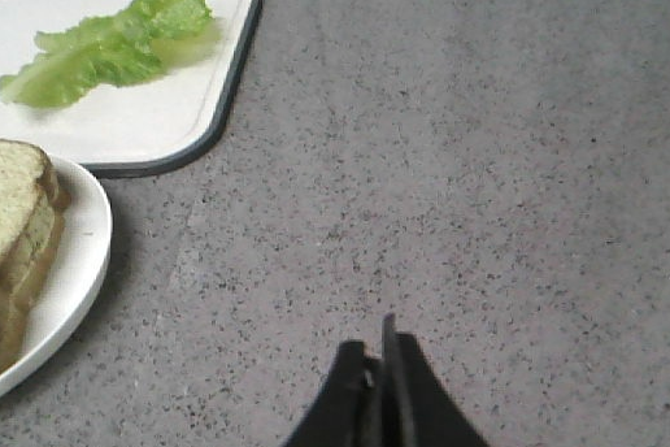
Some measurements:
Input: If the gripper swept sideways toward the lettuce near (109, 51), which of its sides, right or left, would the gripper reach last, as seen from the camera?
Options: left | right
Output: left
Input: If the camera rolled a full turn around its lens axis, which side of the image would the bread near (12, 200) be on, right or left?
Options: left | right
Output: left
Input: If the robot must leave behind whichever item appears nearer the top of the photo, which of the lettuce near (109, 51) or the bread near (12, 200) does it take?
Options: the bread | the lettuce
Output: the bread
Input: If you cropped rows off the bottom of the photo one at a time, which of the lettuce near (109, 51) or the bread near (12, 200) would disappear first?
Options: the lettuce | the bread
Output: the bread
